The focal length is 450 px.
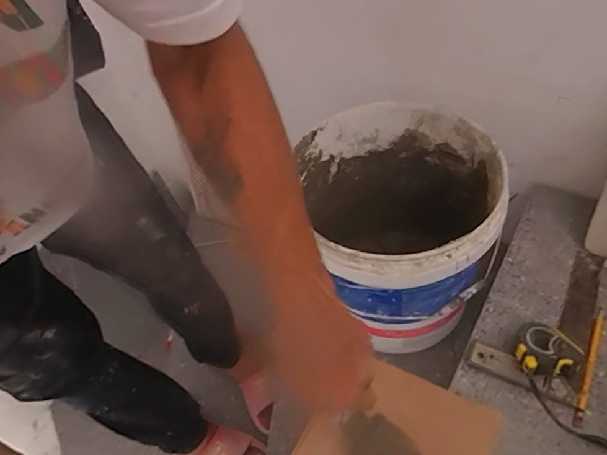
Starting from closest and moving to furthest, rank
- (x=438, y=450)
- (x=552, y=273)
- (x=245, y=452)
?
(x=438, y=450)
(x=552, y=273)
(x=245, y=452)

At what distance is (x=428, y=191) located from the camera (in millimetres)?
756

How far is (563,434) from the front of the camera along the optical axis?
1.610 ft

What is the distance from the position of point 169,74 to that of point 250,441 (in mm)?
773

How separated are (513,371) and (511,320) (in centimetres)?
7.2

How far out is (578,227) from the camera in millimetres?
652

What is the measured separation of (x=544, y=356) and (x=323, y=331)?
0.307 m

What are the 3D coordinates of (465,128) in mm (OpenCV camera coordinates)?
(241, -148, 648)

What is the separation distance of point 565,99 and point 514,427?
0.439 m

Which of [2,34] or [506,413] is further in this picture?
[506,413]

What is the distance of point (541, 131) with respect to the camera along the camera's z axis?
66.6cm

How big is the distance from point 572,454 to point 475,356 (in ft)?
0.460

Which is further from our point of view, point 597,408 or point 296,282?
point 597,408

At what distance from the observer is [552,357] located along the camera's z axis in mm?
506

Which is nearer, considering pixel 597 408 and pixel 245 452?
pixel 597 408

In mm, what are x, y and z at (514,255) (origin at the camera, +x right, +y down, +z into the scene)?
(316, 42, 652)

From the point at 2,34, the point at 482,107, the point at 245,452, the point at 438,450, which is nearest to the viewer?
the point at 2,34

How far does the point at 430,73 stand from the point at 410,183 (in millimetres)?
185

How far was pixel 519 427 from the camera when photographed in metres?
0.504

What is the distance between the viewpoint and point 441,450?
1.634 ft

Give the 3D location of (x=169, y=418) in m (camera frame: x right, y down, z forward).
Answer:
(-0.234, 0.335, 0.815)

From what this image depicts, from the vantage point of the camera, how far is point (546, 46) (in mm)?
542

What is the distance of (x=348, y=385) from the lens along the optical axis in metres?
0.374
